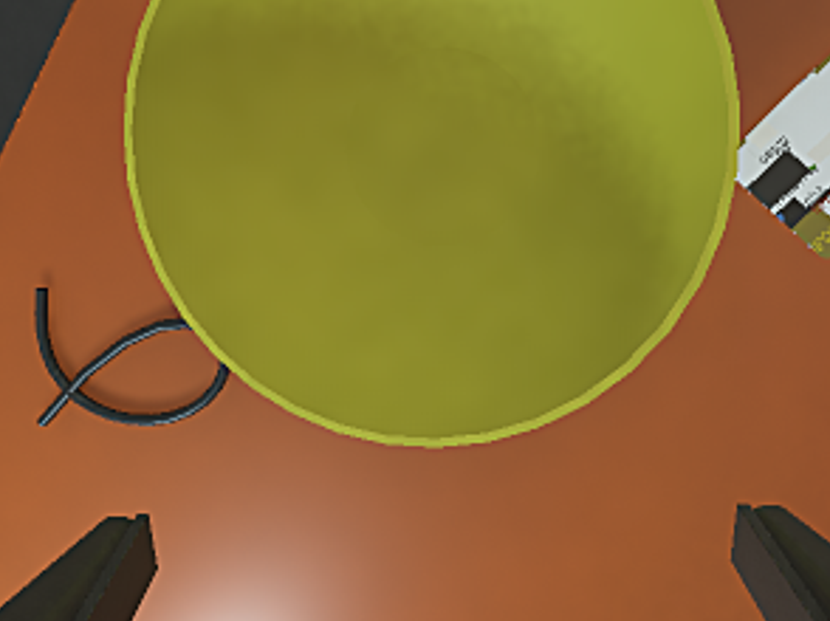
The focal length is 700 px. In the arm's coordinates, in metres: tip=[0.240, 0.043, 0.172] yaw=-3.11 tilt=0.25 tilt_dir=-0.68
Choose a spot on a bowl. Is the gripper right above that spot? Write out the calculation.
Bowl: pixel (433, 128)
Going straight down, the gripper lands at: (507, 331)
Offset right in the picture ≈ -0.032 m
Offset up in the picture ≈ 0.077 m
Picture right, in the arm's axes = (cos(yaw), sin(yaw)) = (cos(-3.11), sin(-3.11)) = (-1.000, -0.032)
Picture up, in the arm's axes = (-sin(yaw), cos(yaw)) = (0.032, -1.000)
Move = offset right * picture right + offset up * picture up = -0.032 * (-1.000, -0.032) + 0.077 * (0.032, -1.000) = (0.034, -0.076) m
Target = tip + move = (0.240, 0.043) + (0.034, -0.076) = (0.274, -0.033) m
Distance to move = sqrt(0.034^2 + (-0.076)^2) = 0.083 m
Lined up (within 0.02 m)? 0.083 >= 0.02, so no
